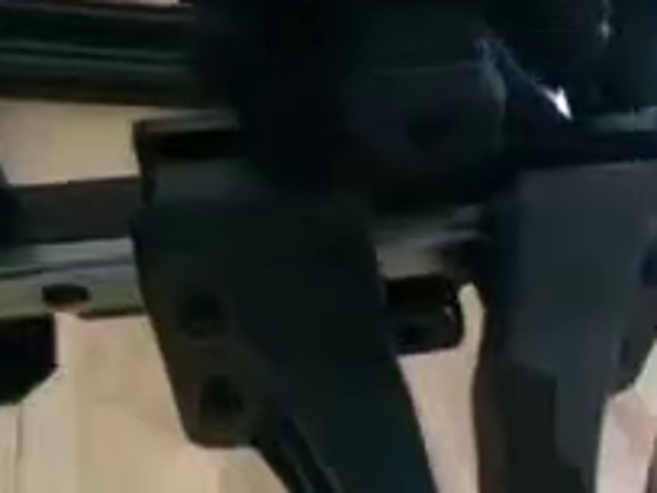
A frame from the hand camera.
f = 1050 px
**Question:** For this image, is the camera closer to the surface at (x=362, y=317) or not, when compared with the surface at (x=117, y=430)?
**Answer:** yes

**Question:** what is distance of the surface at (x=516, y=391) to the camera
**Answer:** approx. 13.2cm

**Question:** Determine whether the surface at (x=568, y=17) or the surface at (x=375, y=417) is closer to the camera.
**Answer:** the surface at (x=375, y=417)

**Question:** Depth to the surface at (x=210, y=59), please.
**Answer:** approx. 14.7cm

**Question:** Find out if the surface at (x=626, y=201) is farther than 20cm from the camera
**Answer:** no

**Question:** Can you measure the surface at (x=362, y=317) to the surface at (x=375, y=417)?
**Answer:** approx. 1.3cm

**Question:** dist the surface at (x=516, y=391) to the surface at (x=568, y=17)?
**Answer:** approx. 5.4cm

